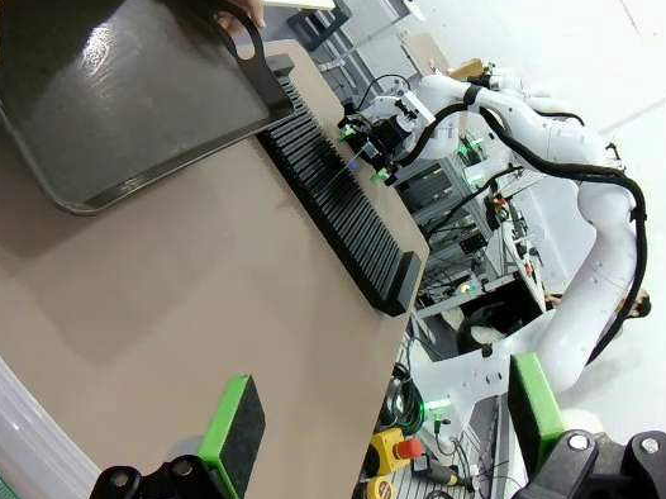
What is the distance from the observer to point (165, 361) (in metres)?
0.407

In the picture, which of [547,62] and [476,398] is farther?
[547,62]

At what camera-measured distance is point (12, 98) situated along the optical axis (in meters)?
0.295

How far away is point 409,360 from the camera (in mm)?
1041

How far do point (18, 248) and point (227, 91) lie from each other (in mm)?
322

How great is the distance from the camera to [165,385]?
395 mm

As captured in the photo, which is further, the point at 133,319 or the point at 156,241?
the point at 156,241

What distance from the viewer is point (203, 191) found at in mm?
545

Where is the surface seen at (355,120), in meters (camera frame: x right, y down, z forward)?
(0.044, -0.260, 0.905)

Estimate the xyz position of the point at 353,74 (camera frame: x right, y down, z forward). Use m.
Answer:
(0.181, -1.543, 3.847)

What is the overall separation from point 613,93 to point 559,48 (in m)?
0.630

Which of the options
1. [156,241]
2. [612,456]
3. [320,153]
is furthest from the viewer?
[320,153]

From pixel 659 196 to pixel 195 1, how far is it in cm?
445.9

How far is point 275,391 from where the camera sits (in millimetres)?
507

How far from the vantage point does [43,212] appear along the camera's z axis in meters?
0.357

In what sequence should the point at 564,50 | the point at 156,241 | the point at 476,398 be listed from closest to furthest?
the point at 156,241 → the point at 476,398 → the point at 564,50

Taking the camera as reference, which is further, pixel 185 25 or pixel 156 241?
pixel 185 25

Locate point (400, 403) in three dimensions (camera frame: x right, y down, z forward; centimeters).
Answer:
(14.8, 33.8, 96.6)

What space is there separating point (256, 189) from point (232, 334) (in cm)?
22.9

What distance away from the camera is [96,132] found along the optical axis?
364 mm

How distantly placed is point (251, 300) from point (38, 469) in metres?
0.329

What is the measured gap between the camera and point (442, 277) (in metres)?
2.968

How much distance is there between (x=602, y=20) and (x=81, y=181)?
4.159 m
